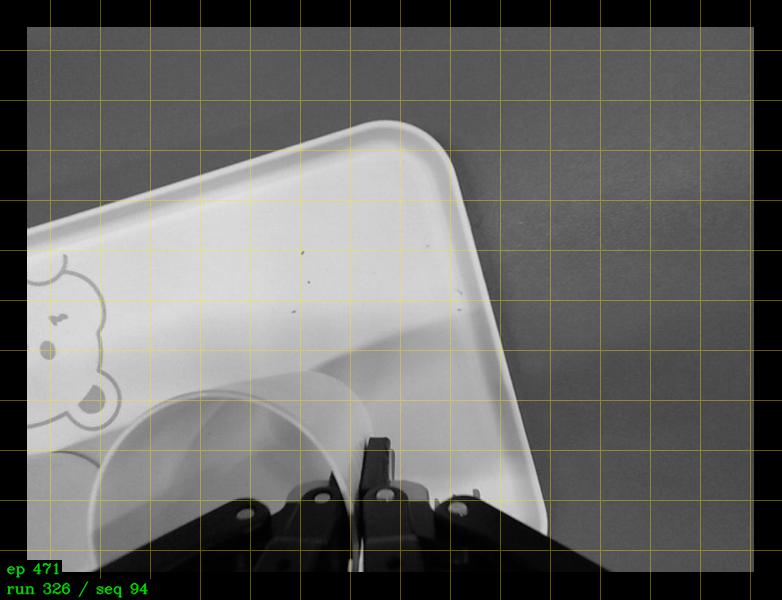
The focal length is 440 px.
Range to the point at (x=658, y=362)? 0.204 metres
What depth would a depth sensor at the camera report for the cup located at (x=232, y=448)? 0.188 metres
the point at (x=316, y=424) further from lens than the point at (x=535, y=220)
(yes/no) no
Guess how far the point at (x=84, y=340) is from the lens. 0.223 metres
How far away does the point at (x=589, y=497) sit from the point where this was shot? 0.208 metres
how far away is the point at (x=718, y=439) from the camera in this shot 0.203 metres
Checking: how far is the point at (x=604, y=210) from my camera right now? 0.204 metres
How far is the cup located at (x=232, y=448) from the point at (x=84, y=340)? 0.104 metres
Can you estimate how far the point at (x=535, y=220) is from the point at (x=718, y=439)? 0.133 metres
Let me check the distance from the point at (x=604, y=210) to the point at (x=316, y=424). 0.164 metres
